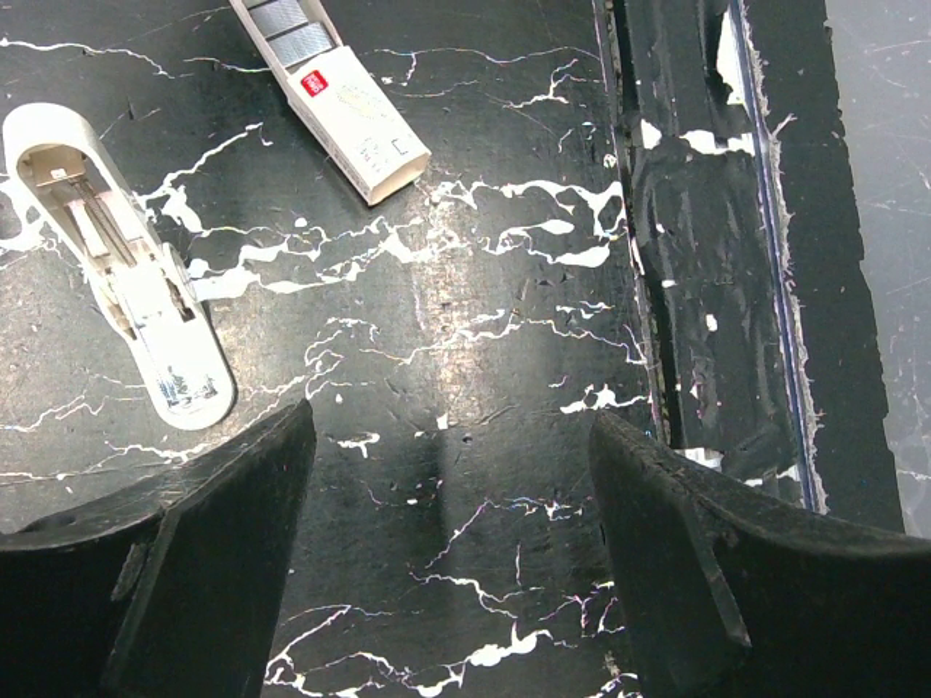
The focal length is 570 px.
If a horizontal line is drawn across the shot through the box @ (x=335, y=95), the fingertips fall below it.
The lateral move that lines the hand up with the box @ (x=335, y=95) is 4.4 cm left.
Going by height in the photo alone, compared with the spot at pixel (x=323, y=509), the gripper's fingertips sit higher.
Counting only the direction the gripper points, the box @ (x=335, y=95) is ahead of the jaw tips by 13.1 cm.
